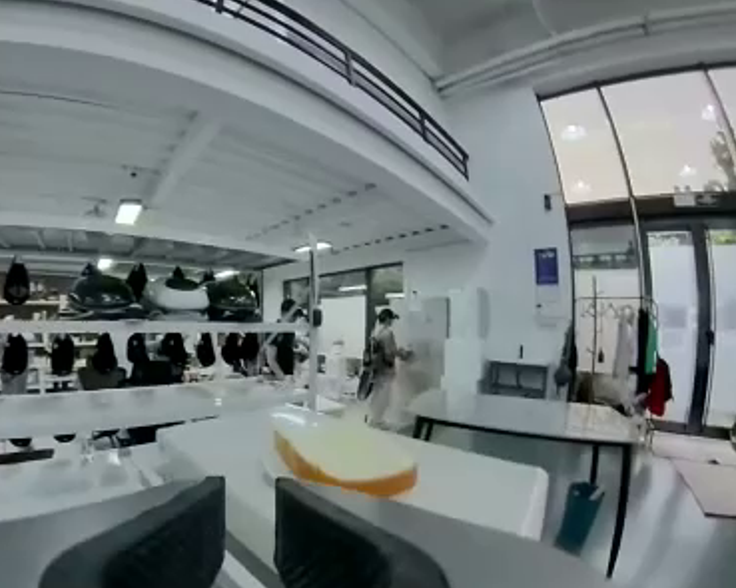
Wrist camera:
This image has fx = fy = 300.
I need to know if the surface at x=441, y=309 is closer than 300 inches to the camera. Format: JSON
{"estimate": true}
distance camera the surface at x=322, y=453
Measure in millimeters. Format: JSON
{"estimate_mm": 254}
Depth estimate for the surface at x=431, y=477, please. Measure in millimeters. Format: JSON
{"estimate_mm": 288}
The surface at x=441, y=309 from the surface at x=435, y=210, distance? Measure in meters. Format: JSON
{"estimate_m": 1.531}
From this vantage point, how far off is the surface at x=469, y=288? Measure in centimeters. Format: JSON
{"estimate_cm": 448.4}
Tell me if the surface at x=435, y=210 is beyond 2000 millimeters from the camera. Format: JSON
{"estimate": true}
